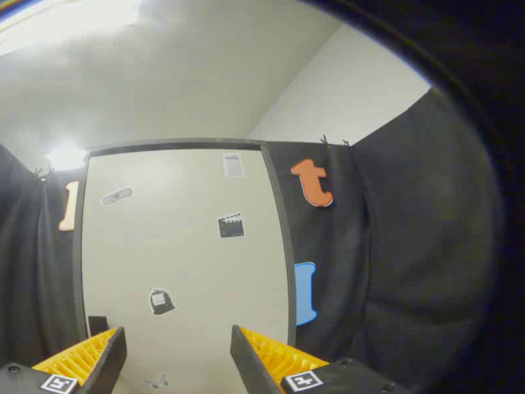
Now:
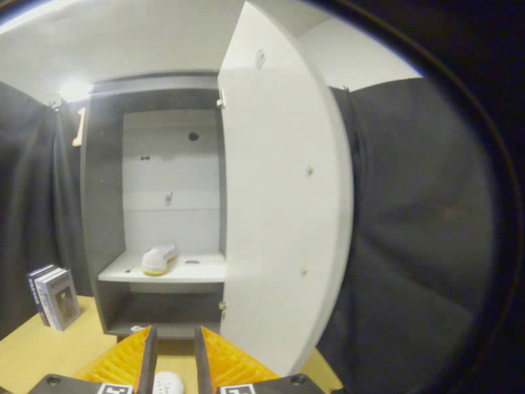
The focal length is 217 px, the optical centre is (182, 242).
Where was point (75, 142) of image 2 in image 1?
[61, 225]
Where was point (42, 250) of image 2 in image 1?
[27, 340]
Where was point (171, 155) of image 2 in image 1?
hidden
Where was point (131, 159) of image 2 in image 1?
hidden
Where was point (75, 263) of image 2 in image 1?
hidden
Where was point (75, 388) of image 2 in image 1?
on the gripper
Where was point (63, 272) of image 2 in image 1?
hidden
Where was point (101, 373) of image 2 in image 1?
on the gripper
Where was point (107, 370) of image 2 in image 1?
on the gripper
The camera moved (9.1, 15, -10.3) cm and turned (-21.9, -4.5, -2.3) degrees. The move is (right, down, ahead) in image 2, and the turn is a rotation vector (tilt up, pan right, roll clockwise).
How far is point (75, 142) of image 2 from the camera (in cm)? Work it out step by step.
Match in image 1: (61, 225)
Lens distortion: too large to triangulate
Depth by eye ≈ 98.6 cm
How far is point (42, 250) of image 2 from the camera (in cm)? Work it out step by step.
Match in image 1: (27, 340)
Lens distortion: too large to triangulate
Depth by eye ≈ 97.1 cm
